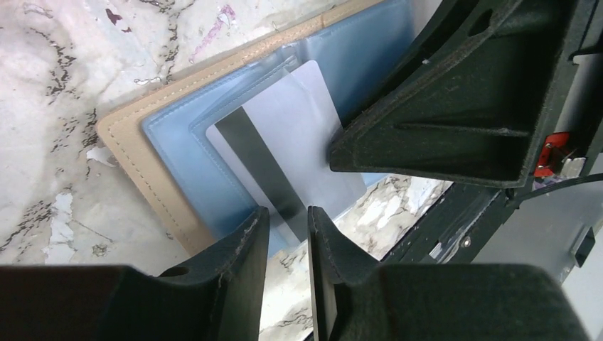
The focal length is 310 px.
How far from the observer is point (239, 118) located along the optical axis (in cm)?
12.8

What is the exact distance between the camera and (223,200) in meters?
0.135

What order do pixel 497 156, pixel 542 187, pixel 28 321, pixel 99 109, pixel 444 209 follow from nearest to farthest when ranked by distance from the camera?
1. pixel 28 321
2. pixel 99 109
3. pixel 497 156
4. pixel 444 209
5. pixel 542 187

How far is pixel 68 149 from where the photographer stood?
0.103m

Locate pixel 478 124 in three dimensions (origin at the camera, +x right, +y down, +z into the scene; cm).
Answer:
(6.9, -2.0, 12.1)

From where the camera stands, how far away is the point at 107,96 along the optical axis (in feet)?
0.343

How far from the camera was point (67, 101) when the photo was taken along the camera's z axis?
99 millimetres

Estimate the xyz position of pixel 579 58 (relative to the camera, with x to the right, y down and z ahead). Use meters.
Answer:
(0.088, -0.037, 0.098)

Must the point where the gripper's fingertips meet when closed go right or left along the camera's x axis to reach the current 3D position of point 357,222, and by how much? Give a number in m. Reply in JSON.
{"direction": "right", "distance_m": 0.042}

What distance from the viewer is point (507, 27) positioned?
0.098 meters

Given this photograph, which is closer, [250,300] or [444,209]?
[250,300]

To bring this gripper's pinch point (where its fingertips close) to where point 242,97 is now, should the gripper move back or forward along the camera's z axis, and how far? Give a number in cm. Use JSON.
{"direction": "back", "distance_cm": 2.3}

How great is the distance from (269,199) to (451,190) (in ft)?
0.611

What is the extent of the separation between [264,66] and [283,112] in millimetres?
21

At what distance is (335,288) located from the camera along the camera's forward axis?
0.051 metres

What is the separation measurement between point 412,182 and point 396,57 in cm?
9.7

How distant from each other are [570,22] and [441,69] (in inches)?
1.44

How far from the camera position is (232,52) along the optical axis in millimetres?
124

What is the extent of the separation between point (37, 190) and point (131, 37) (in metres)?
0.060

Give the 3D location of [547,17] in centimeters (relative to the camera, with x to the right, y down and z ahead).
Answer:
(7.6, -4.9, 9.5)

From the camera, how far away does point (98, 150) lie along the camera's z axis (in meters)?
0.108

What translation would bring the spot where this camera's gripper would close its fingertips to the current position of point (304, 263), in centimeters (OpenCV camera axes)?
(0.7, 3.6, 3.9)

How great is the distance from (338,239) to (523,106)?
0.086m

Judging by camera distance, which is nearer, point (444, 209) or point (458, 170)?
point (458, 170)

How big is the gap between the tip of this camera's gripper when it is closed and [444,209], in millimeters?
176

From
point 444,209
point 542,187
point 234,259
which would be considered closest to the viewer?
point 234,259
